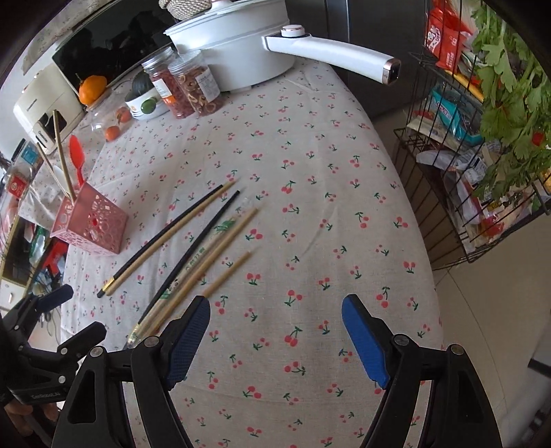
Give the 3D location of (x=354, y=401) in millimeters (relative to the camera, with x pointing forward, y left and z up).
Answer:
(133, -64, -133)

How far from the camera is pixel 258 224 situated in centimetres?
21.7

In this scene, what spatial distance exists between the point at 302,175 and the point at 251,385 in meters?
0.22

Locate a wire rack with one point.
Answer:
(455, 165)

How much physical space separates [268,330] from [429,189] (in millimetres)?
363

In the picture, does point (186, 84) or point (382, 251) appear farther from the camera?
point (186, 84)

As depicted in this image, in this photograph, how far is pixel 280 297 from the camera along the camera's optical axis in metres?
0.18

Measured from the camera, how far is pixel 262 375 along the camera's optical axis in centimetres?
15.8

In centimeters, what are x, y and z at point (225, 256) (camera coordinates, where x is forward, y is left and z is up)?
(21.0, 5.2, -1.4)

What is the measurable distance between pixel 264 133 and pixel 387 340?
27.7cm

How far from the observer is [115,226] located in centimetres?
23.8

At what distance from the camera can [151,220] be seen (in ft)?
0.82

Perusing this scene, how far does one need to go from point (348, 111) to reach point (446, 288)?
0.49 meters

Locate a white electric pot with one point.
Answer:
[234,45]

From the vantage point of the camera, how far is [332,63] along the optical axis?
0.20m

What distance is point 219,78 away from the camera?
274 millimetres

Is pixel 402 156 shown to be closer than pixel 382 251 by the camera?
No

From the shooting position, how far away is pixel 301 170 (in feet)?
0.76
